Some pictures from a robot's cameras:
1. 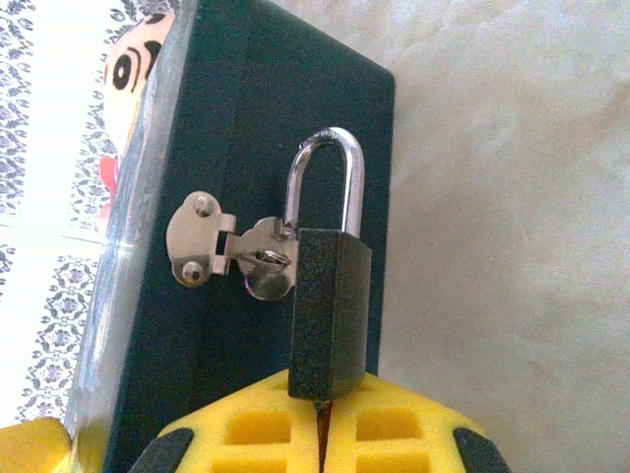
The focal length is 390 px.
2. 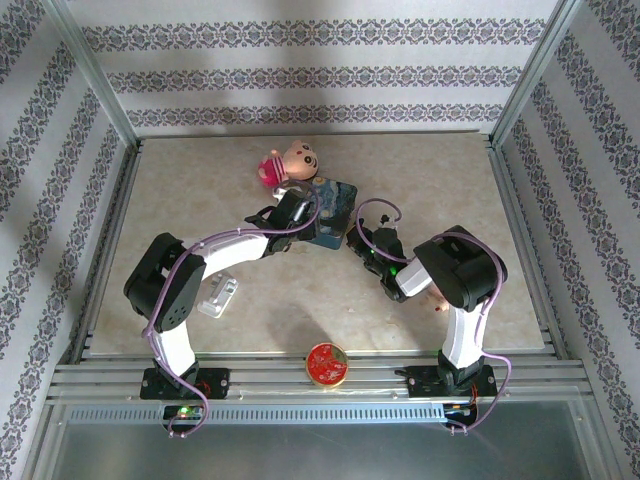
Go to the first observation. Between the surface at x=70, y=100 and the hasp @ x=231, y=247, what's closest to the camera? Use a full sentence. Of the hasp @ x=231, y=247 and the surface at x=70, y=100, the one nearer the lens is the hasp @ x=231, y=247.
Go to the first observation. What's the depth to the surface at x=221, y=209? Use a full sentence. The distance between the lens and the surface at x=221, y=209 is 9.8 cm.
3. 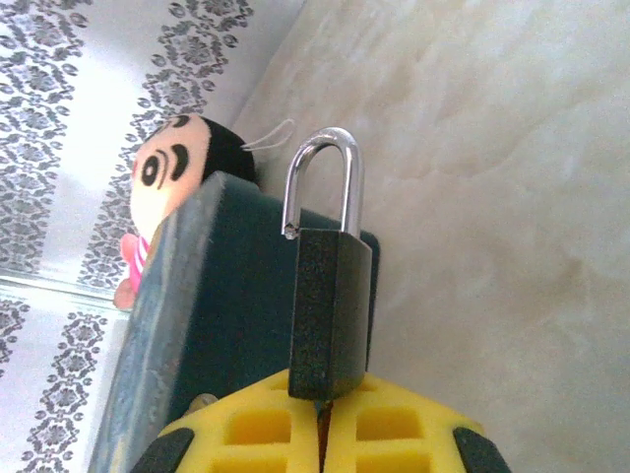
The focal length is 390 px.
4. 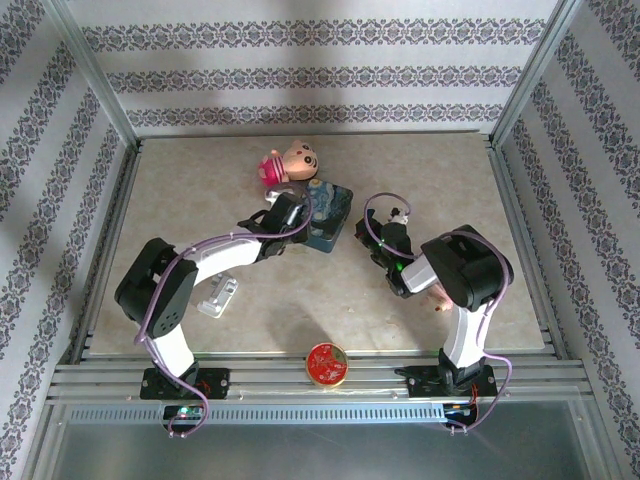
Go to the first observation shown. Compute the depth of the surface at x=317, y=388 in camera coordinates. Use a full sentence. By my estimate, the surface at x=317, y=388 is 6.4 cm from the camera.
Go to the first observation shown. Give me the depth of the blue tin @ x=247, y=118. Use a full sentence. The range from the camera to the blue tin @ x=247, y=118 is 10.5 cm.
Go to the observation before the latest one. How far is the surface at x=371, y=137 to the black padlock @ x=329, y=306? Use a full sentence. The straight-line distance between the surface at x=371, y=137 and the black padlock @ x=329, y=306 is 15.1 cm.
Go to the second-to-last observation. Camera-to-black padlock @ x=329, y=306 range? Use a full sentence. Along the camera's viewing axis, the black padlock @ x=329, y=306 is 6.7 cm out.
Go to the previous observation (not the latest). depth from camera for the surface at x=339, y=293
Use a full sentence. The photo places the surface at x=339, y=293 at a depth of 6.8 cm.
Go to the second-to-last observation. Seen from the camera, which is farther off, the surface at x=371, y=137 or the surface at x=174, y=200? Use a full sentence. For the surface at x=371, y=137 versus the surface at x=174, y=200, the deeper object is the surface at x=174, y=200.
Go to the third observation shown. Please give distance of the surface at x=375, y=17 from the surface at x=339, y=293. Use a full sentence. The surface at x=375, y=17 and the surface at x=339, y=293 are 22.2 cm apart.
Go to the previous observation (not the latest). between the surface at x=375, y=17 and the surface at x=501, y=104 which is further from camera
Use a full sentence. In terms of distance to the camera, between the surface at x=375, y=17 and the surface at x=501, y=104 the larger belongs to the surface at x=375, y=17.
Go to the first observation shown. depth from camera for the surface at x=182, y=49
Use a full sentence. The distance from the camera to the surface at x=182, y=49 comes out to 10.6 cm.
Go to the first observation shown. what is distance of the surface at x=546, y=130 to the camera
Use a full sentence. The distance from the camera to the surface at x=546, y=130 is 9.3 cm.
